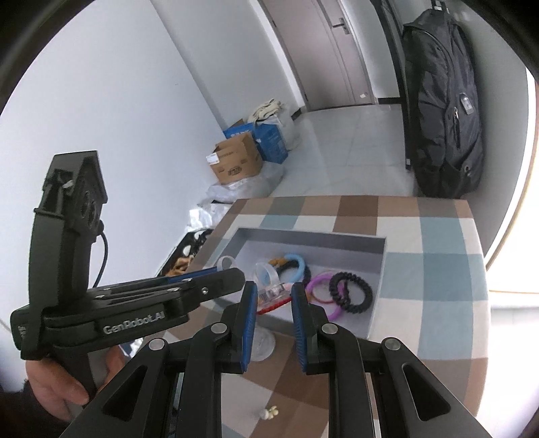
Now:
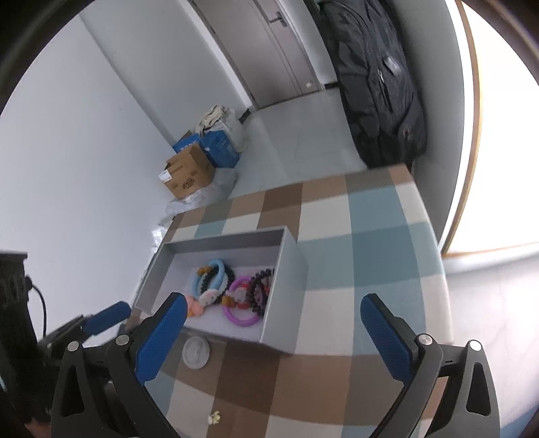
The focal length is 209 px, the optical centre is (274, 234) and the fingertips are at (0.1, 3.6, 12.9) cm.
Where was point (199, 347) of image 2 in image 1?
[262, 339]
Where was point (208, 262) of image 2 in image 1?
[283, 255]
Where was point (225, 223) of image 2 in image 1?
[297, 219]
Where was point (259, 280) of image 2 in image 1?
[339, 281]
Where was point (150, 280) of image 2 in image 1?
[219, 262]
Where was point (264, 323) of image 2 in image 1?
[373, 320]
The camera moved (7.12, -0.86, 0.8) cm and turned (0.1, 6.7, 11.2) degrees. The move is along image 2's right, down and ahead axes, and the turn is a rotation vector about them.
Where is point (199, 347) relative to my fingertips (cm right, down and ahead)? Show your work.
Match in image 1: (262, 339)
Lens distortion: too large to triangulate
Estimated depth ≈ 20.1 cm
Right of the camera ≈ -8.7 cm
Down from the camera ≈ 12.9 cm
Offset = (right, down, depth) − fingertips = (-8.7, 12.9, 20.1) − (0.1, 3.6, 12.9) = (-8.8, 9.3, 7.2) cm
Between the fingers? no
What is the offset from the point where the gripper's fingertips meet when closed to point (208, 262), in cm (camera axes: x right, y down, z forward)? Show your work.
Match in image 1: (283, 255)
Lens distortion: small
Without the rotation = (283, 255) rotated by (-0.1, -6.7, -11.2) degrees = (263, 256)
Disparity in x = 263 − 208 = 55 px
Pixels from centre = 263 − 274 = -11 px
Depth = (focal length × move right − pixels from centre × move ahead) / disparity = (209 × 7.12 − (-11) × 0.8) / 55 = (1488.08 − (-8.8)) / 55 = 1496.88 / 55 = 27.2 cm
Right of the camera ≈ -9.1 cm
Down from the camera ≈ 3.9 cm
Offset = (right, down, depth) − fingertips = (-9.1, 3.9, 27.2) − (0.1, 3.6, 12.9) = (-9.2, 0.3, 14.3) cm
Between the fingers? no
